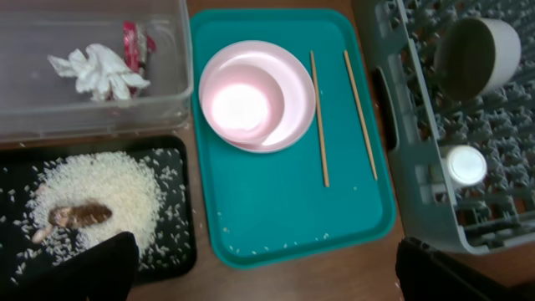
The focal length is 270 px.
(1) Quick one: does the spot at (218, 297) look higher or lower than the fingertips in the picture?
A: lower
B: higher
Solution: A
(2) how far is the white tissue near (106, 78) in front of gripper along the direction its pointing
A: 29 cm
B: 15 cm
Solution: A
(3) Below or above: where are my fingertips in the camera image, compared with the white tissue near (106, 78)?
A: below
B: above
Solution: A
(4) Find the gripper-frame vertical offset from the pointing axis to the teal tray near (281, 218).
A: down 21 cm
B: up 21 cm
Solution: A
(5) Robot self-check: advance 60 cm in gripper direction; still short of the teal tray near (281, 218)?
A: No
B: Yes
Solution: A
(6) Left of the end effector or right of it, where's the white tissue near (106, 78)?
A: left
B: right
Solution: A
